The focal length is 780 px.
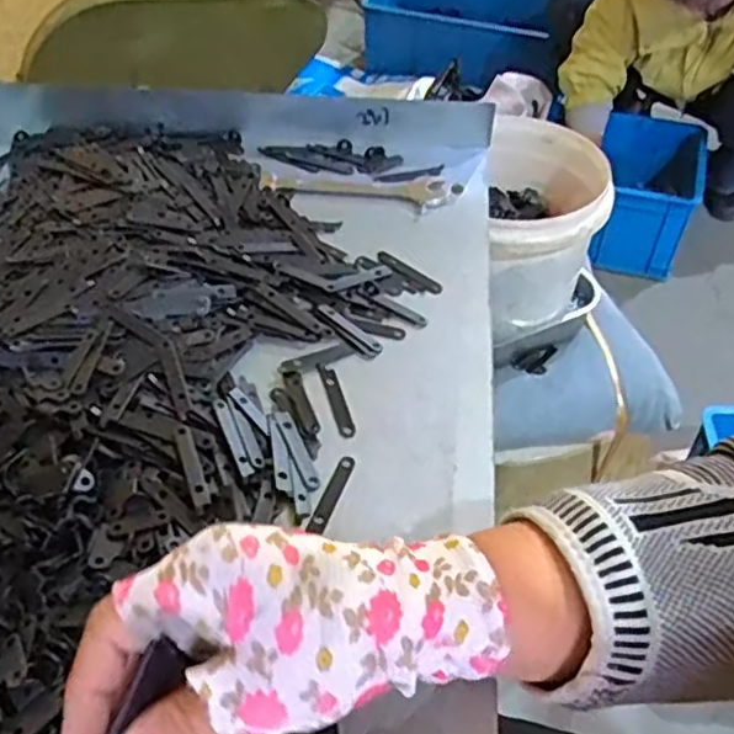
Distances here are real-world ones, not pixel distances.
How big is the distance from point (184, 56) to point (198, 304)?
125.9 centimetres

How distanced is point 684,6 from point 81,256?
1.450 meters

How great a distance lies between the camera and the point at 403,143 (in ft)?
1.977

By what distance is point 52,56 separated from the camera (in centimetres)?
143.3

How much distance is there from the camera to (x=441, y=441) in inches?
16.54

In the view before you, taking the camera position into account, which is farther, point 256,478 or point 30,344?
point 30,344

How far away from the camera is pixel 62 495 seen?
370 millimetres

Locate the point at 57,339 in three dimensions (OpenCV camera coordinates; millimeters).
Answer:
(-174, -16, 438)

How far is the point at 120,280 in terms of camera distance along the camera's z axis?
0.476 metres

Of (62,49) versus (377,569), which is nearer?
(377,569)

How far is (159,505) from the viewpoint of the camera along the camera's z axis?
37.9 cm

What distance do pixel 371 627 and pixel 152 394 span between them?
212mm

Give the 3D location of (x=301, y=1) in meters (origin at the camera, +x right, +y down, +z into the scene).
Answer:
(-0.131, -0.726, 1.573)

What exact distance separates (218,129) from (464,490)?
0.372 meters

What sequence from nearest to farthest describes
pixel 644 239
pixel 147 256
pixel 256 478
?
pixel 256 478
pixel 147 256
pixel 644 239

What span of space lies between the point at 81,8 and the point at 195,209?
43.81 inches

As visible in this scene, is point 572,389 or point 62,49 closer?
point 572,389

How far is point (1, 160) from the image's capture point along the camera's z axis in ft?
1.950

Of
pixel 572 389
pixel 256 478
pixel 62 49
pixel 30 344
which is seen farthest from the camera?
pixel 62 49

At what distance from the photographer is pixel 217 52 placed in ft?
5.177

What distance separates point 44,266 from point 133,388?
0.392ft

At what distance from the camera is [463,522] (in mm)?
387

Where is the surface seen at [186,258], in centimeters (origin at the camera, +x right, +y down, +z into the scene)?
(-11.4, -6.9, 49.7)
